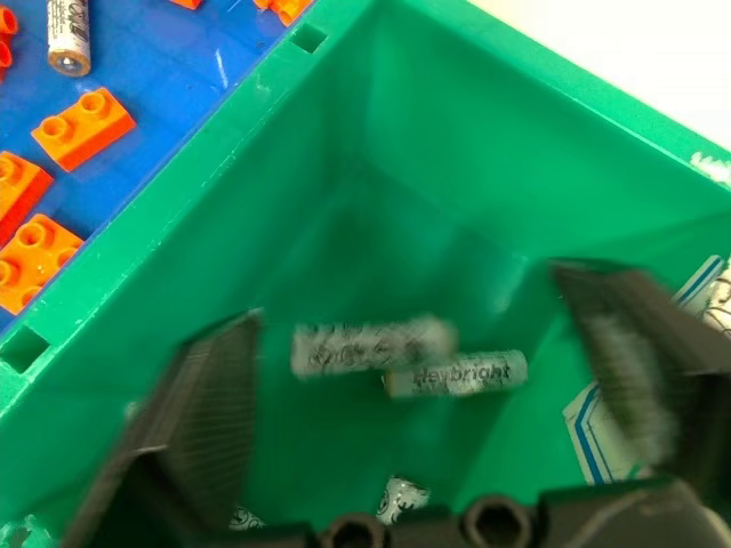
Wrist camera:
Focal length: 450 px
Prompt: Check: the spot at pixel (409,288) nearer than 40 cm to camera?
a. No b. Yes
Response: b. Yes

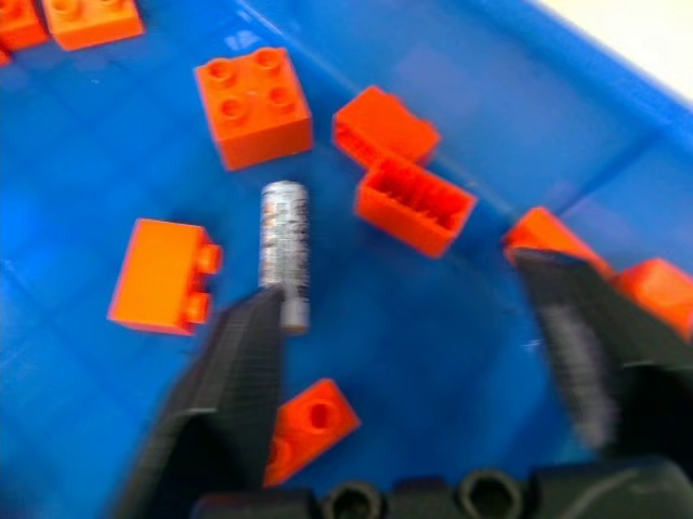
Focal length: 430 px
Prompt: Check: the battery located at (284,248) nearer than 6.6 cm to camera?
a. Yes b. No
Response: b. No

